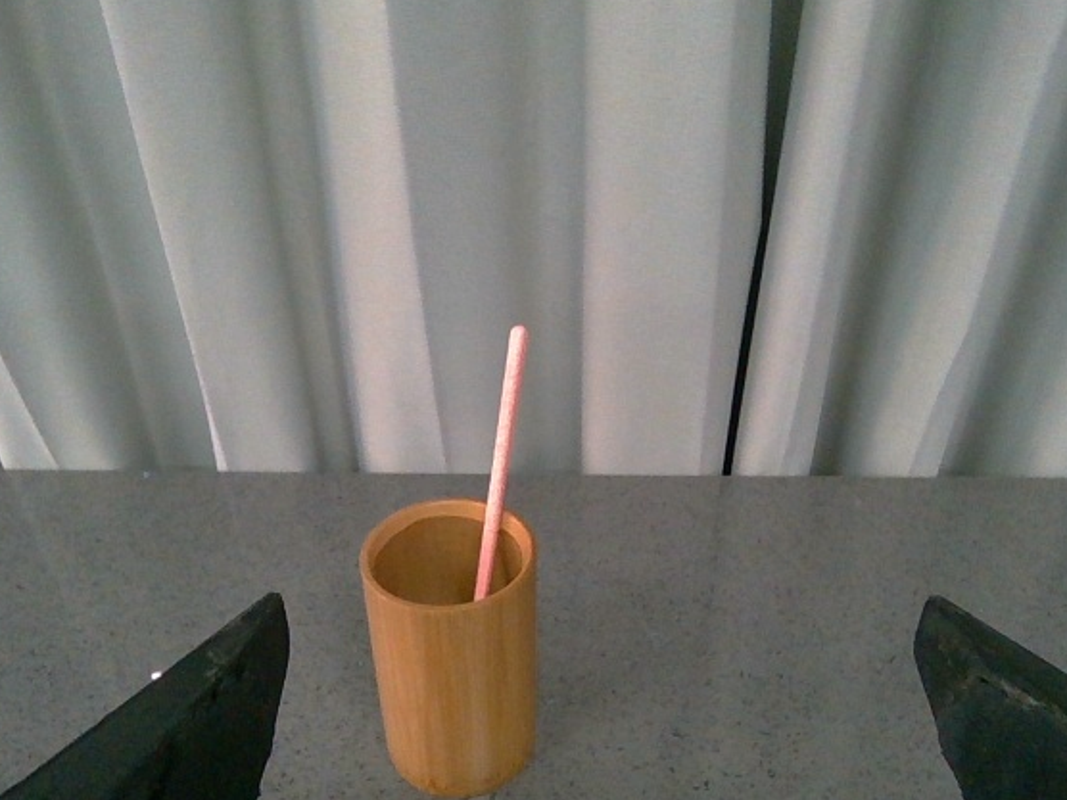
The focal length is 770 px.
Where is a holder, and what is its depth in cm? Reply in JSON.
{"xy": [450, 651], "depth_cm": 32.9}
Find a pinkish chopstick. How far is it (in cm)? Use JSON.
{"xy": [503, 453], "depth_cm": 36.8}
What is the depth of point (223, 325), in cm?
58.7
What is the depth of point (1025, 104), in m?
0.484
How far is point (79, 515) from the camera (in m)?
0.610
